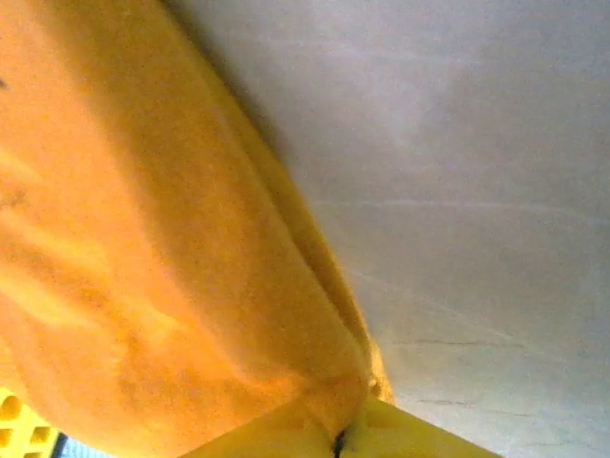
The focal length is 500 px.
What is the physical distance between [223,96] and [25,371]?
117mm

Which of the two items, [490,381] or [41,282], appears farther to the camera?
[41,282]

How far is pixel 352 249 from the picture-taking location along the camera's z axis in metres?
0.080

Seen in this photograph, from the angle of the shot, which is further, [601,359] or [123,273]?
[123,273]

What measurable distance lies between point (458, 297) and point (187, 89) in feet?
0.164

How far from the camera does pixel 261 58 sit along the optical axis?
0.066 meters

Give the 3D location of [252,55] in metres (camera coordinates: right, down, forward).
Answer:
(-0.007, -0.023, 0.067)

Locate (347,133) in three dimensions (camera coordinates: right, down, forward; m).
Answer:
(0.006, -0.013, 0.066)

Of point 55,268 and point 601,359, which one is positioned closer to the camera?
point 601,359

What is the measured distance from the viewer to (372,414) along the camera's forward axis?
80mm

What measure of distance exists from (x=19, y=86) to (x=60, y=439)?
18.7 cm

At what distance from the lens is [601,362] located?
0.067m

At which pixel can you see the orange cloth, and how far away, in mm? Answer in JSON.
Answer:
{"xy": [106, 223], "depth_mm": 91}

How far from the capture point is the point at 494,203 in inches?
2.38

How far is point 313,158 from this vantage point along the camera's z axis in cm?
7.3

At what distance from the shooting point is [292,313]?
81 mm

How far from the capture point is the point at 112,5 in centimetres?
6.8

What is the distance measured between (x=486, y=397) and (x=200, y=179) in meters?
0.062
